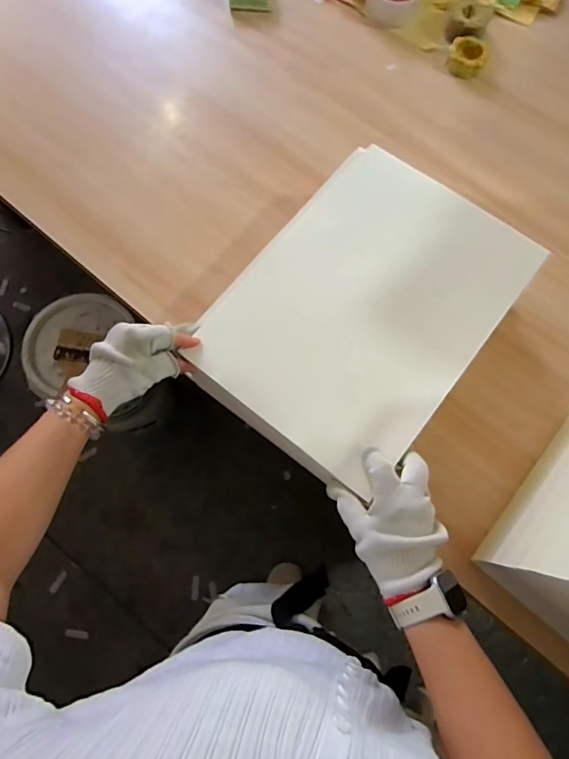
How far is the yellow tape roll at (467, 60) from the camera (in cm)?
77.9
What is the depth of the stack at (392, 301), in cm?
52.9
